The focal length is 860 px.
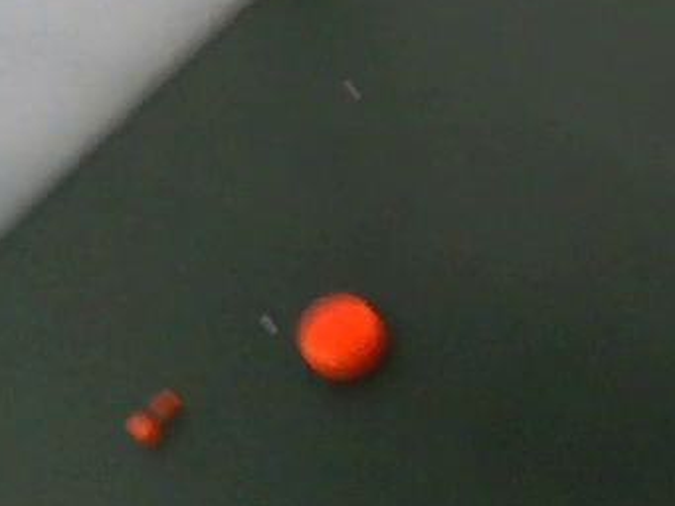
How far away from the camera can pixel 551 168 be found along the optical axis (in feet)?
1.859

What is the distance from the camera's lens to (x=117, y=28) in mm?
832

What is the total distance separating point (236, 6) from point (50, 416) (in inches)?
17.38

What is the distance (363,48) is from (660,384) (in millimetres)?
410

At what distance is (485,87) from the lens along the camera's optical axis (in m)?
0.646

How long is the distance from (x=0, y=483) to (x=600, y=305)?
37.6 centimetres

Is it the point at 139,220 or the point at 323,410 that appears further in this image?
the point at 139,220

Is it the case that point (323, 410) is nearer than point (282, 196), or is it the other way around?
point (323, 410)

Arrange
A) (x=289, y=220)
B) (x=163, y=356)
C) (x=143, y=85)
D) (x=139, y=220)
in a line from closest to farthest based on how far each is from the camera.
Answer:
(x=163, y=356), (x=289, y=220), (x=139, y=220), (x=143, y=85)

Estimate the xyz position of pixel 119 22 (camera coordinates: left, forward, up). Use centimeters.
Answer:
(19.8, 83.0, 21.5)

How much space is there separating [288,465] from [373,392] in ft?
0.203

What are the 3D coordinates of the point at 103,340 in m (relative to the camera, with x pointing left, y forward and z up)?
(0.153, 0.605, -0.059)

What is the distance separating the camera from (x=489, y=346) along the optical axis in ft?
1.616

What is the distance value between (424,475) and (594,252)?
0.561 feet

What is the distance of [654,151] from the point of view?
0.547 metres

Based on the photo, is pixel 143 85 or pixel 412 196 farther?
pixel 143 85

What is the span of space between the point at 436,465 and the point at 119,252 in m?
0.314

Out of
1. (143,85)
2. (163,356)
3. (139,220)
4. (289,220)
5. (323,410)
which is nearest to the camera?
(323,410)

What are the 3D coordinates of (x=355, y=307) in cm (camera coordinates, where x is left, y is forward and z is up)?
(-1.3, 52.0, -3.2)

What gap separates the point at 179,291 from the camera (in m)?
0.611

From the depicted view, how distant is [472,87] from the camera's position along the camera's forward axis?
65.1 cm

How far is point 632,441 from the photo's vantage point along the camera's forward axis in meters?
0.426

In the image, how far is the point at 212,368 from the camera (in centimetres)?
55.5
